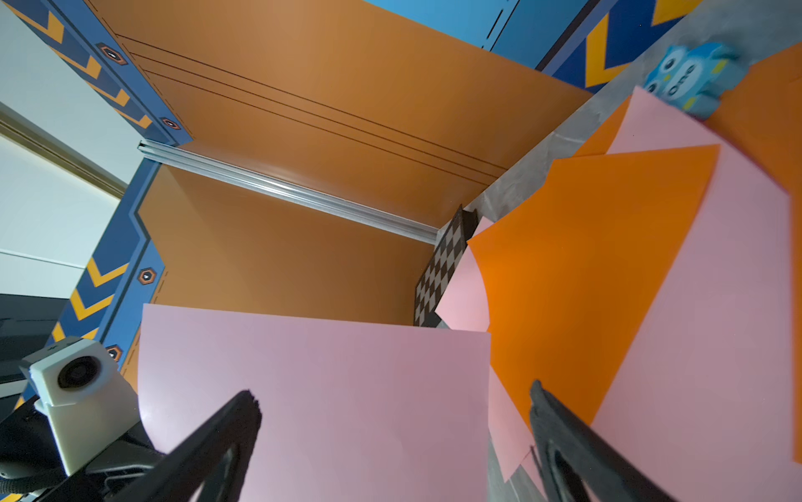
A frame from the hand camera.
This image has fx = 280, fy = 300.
the raised pink paper at x=312, y=404 lateral offset from jaws - left 2 inches
the raised pink paper at x=312, y=404 depth - 6 inches
